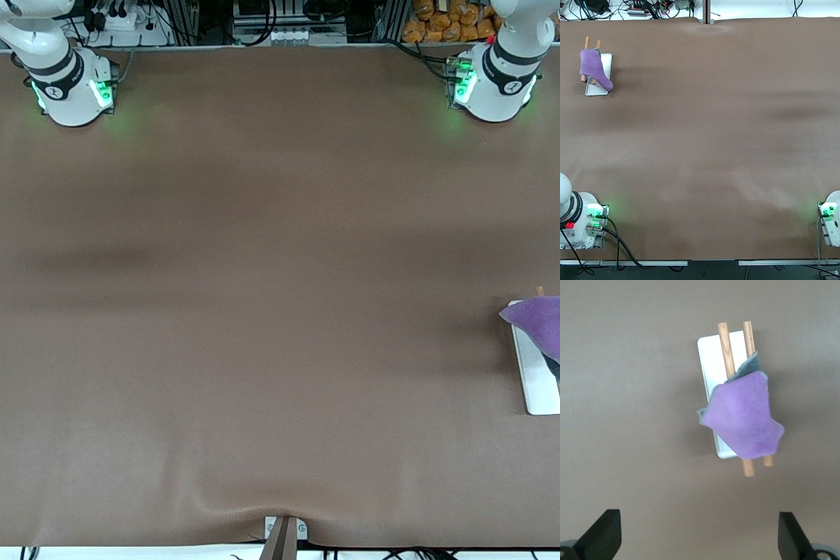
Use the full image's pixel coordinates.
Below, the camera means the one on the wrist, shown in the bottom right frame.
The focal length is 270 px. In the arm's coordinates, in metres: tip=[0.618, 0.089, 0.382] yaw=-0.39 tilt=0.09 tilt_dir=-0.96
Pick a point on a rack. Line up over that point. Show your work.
Rack: pixel (709, 360)
Where the gripper would land: (697, 430)
Gap right in the picture ≈ 0.027 m
Gap up in the picture ≈ 0.137 m
Picture right, in the arm's axes = (cos(yaw), sin(yaw)) = (cos(-0.39), sin(-0.39)) = (0.925, -0.380)
Picture up, in the arm's axes = (-sin(yaw), cos(yaw)) = (0.380, 0.925)
Move = gap right * picture right + gap up * picture up = 0.027 * (0.925, -0.380) + 0.137 * (0.380, 0.925) = (0.077, 0.116) m
Target = tip + move = (0.618, 0.089) + (0.077, 0.116) = (0.695, 0.205) m
Length of the move = sqrt(0.077^2 + 0.116^2) = 0.139 m
Lined up before moving (within 0.02 m)? 0.139 >= 0.02, so no
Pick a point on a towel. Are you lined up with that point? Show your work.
Towel: pixel (743, 416)
Where the gripper would land: (697, 430)
Gap right in the picture ≈ 0.071 m
Gap up in the picture ≈ 0.040 m
Picture right, in the arm's axes = (cos(yaw), sin(yaw)) = (cos(-0.39), sin(-0.39)) = (0.925, -0.380)
Picture up, in the arm's axes = (-sin(yaw), cos(yaw)) = (0.380, 0.925)
Move = gap right * picture right + gap up * picture up = 0.071 * (0.925, -0.380) + 0.040 * (0.380, 0.925) = (0.081, 0.010) m
Target = tip + move = (0.618, 0.089) + (0.081, 0.010) = (0.699, 0.099) m
Length of the move = sqrt(0.081^2 + 0.010^2) = 0.082 m
Lined up (within 0.02 m)? 0.082 >= 0.02, so no
